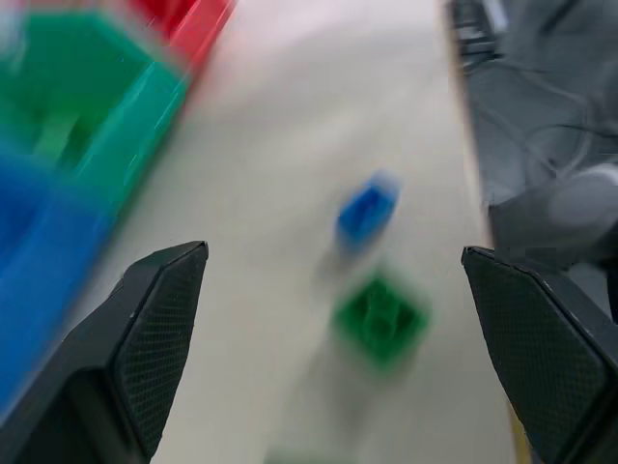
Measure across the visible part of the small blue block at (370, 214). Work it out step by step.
Actual size: about 2.4 cm
Edge pixels: (352, 198), (383, 226)
Size in pixels = sqrt((383 - 352)^2 + (226 - 198)^2) = 42 px
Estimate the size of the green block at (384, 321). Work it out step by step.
Actual size: about 3.4 cm
Edge pixels: (354, 293), (413, 347)
Size in pixels = sqrt((413 - 354)^2 + (347 - 293)^2) = 80 px
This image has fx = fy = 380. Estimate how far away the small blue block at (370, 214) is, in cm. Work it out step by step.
Depth = focal length * actual size / size in pixels = 380 * 2.4 / 42 = 21.7 cm
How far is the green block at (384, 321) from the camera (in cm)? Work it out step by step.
Depth = focal length * actual size / size in pixels = 380 * 3.4 / 80 = 16.1 cm
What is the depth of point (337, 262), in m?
0.202
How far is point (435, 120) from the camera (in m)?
0.263
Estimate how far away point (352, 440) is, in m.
0.150
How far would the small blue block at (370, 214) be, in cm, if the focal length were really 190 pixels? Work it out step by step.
Depth = focal length * actual size / size in pixels = 190 * 2.4 / 42 = 10.9 cm
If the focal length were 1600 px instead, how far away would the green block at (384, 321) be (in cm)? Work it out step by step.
Depth = focal length * actual size / size in pixels = 1600 * 3.4 / 80 = 68.0 cm
